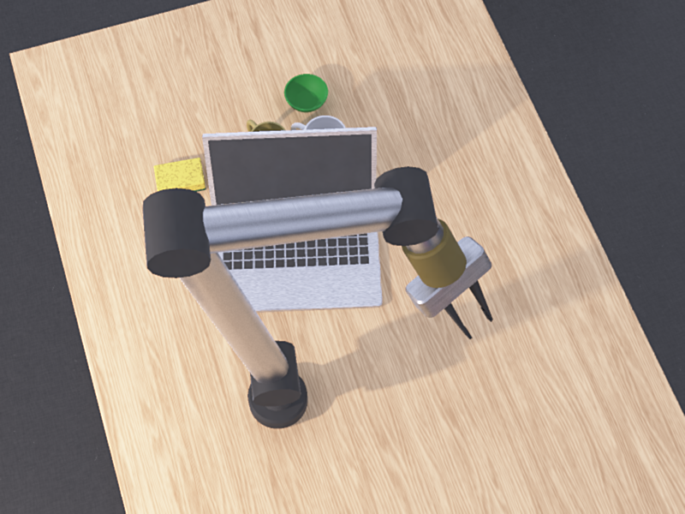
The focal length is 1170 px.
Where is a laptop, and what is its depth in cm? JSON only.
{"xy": [295, 174], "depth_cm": 209.4}
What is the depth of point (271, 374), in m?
1.81
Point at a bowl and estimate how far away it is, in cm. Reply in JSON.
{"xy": [306, 92], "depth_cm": 228.2}
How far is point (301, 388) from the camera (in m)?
1.98
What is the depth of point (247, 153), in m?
2.05
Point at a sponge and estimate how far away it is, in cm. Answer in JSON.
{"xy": [181, 175], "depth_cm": 217.3}
